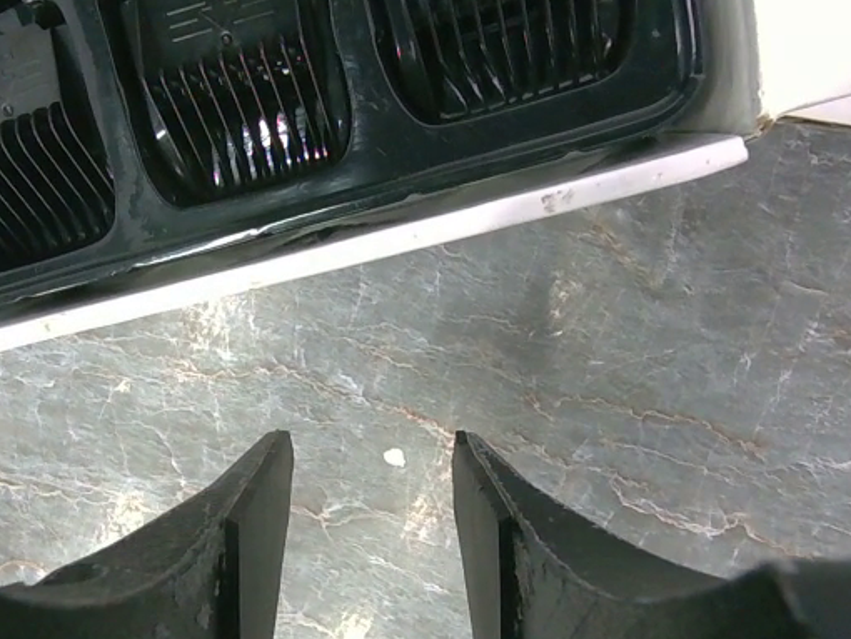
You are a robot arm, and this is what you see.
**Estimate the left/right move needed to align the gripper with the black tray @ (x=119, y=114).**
Should be 5.9 cm to the left.

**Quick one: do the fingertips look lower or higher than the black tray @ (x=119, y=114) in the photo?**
The fingertips are lower in the photo.

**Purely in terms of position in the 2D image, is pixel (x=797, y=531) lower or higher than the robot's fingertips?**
In the 2D image, pixel (x=797, y=531) appears lower than the robot's fingertips.

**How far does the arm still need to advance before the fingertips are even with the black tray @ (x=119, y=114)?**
6.1 cm or so.

